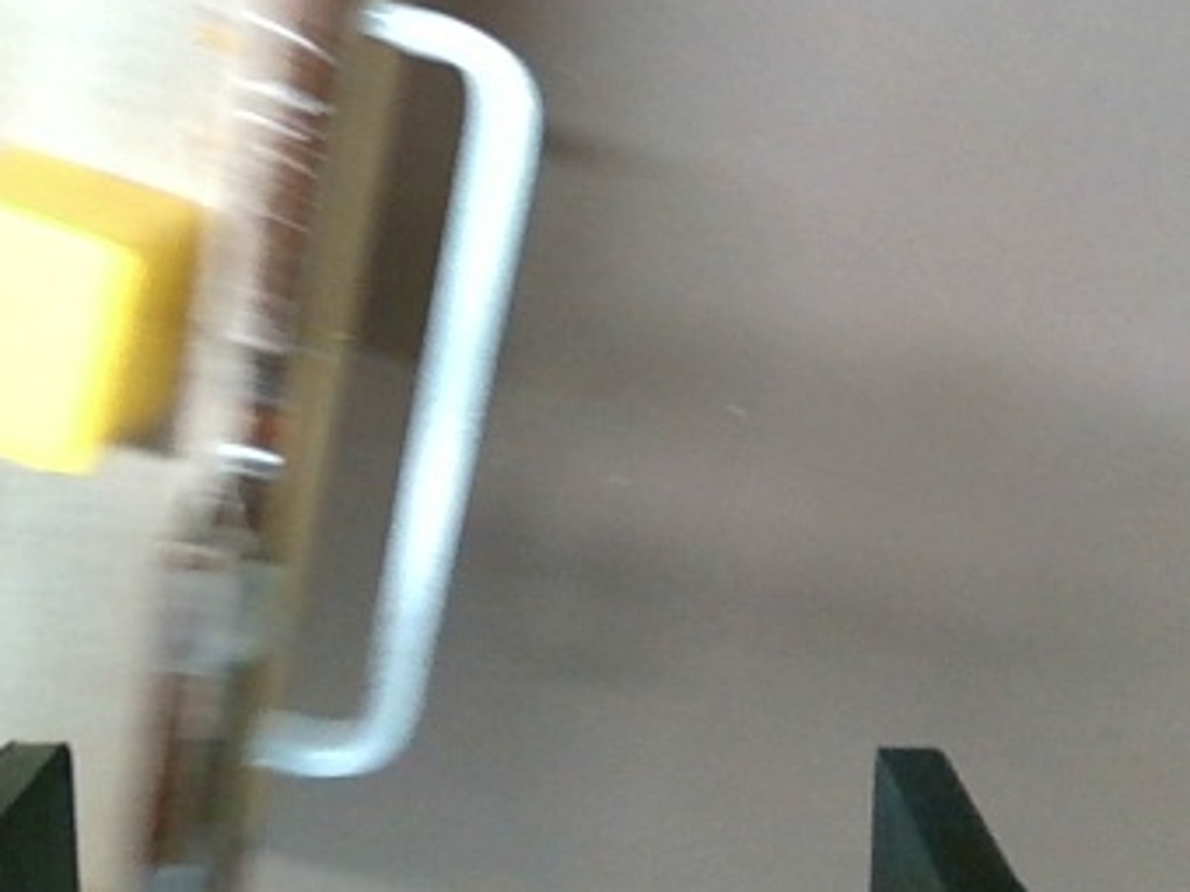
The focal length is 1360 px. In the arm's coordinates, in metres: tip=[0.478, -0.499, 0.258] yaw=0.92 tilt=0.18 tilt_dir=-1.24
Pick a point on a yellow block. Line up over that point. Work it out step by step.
Yellow block: pixel (12, 299)
Going straight down, the gripper lands at: (615, 280)
Gap right in the image ~ -0.100 m
Gap up in the image ~ 0.038 m
Image right, in the arm's axes = (cos(yaw), sin(yaw)) = (cos(0.92), sin(0.92)) = (0.606, 0.796)
Image up, in the arm's axes = (-sin(yaw), cos(yaw)) = (-0.796, 0.606)
Move = gap right * image right + gap up * image up = -0.100 * (0.606, 0.796) + 0.038 * (-0.796, 0.606) = (-0.091, -0.057) m
Goal = tip + move = (0.478, -0.499) + (-0.091, -0.057) = (0.387, -0.556) m
Length of the move = sqrt((-0.091)**2 + (-0.057)**2) = 0.107 m
Already lined up (within 0.02 m)? 0.107 >= 0.02, so no
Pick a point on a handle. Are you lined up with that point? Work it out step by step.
Handle: pixel (330, 750)
Going straight down, the gripper lands at: (615, 280)
Gap right in the image ~ -0.053 m
Gap up in the image ~ -0.069 m
Image right, in the arm's axes = (cos(yaw), sin(yaw)) = (cos(0.92), sin(0.92)) = (0.606, 0.796)
Image up, in the arm's axes = (-sin(yaw), cos(yaw)) = (-0.796, 0.606)
Move = gap right * image right + gap up * image up = -0.053 * (0.606, 0.796) + (-0.069) * (-0.796, 0.606) = (0.023, -0.084) m
Goal = tip + move = (0.478, -0.499) + (0.023, -0.084) = (0.501, -0.583) m
Length of the move = sqrt(0.023**2 + (-0.084)**2) = 0.087 m
Lined up (within 0.02 m)? 0.087 >= 0.02, so no
